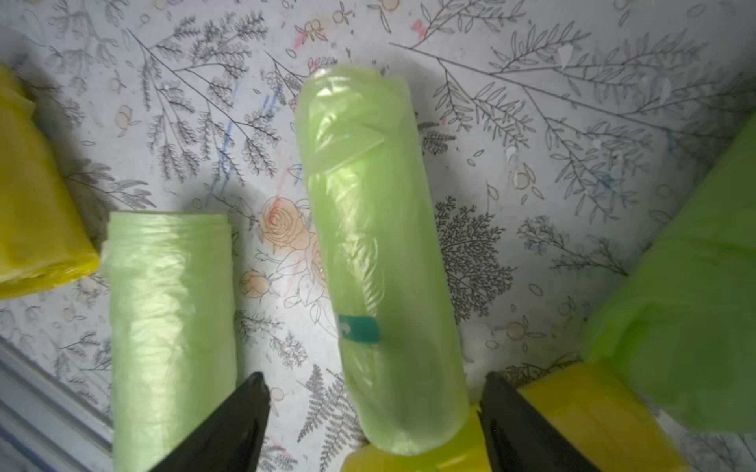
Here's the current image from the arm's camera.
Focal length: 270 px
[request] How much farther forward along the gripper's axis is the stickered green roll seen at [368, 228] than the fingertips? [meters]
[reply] Roughly 0.028 meters.
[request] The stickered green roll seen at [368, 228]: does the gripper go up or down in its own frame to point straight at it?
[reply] Up.
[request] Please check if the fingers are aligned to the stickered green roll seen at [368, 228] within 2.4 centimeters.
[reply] No
